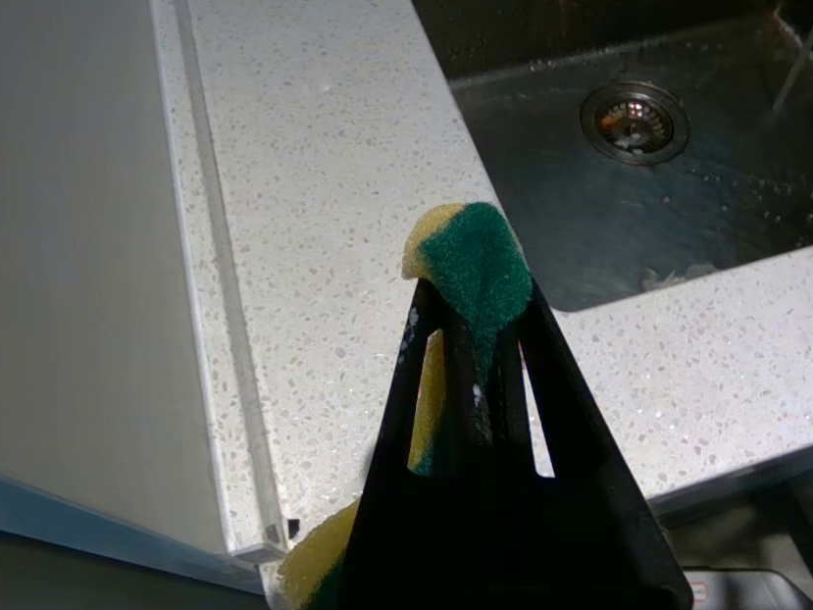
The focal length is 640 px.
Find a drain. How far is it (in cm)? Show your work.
Pixel: (634, 120)
Edges: (581, 123), (687, 123)
Apparent size = 687 - 581 = 106 px
True size ~ 12.0 cm
Depth = focal length * true size / apparent size = 640 * 12.0 / 106 = 72.5 cm
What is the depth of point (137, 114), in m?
0.299
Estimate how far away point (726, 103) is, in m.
0.719
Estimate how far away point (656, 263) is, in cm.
62.9
